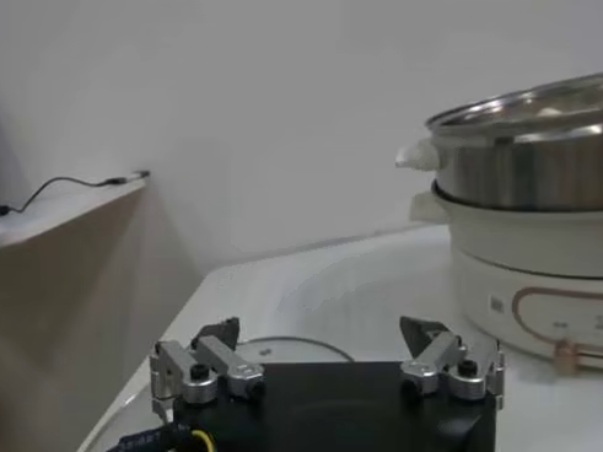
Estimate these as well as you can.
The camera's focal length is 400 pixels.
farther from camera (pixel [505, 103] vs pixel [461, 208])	Pixel [505, 103].
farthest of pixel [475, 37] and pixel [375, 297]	Pixel [475, 37].
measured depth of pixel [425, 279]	57.4 cm.
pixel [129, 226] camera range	82.7 cm.
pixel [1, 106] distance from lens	77.4 cm.
